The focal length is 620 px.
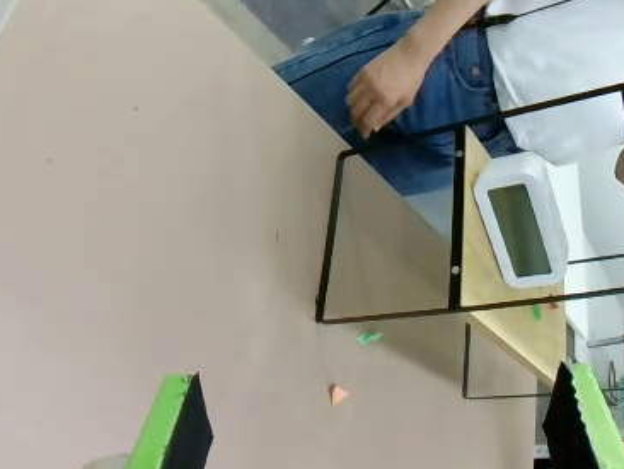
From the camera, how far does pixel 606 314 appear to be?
2.50 metres

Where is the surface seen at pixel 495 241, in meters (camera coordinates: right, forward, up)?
(0.188, 0.618, -0.008)

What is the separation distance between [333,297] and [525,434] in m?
0.72

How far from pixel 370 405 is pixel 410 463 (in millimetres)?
127

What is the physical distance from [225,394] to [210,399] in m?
0.02

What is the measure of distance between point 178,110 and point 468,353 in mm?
641

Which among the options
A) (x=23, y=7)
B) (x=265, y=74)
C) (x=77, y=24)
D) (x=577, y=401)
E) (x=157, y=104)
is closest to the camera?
(x=577, y=401)

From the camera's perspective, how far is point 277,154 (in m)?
0.62

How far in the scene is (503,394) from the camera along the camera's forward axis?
1069mm

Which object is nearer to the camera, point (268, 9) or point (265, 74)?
point (265, 74)

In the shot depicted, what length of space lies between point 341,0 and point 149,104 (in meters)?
2.44

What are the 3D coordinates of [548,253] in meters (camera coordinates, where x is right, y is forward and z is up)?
(0.238, 0.595, -0.020)

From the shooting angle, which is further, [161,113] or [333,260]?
[333,260]

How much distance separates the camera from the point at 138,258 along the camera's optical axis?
18.09 inches

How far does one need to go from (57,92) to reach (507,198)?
42.5 centimetres

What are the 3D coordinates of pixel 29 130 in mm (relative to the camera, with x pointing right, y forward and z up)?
(-196, 395, 71)

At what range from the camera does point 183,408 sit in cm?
12.5

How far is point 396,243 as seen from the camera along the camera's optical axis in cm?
80.2

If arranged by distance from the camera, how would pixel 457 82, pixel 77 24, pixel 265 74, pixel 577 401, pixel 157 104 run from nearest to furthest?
pixel 577 401 → pixel 77 24 → pixel 157 104 → pixel 265 74 → pixel 457 82

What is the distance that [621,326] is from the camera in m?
2.46

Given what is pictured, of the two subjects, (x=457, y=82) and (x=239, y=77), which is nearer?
(x=239, y=77)

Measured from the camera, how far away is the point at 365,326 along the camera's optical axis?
714mm

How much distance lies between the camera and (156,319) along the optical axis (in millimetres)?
465
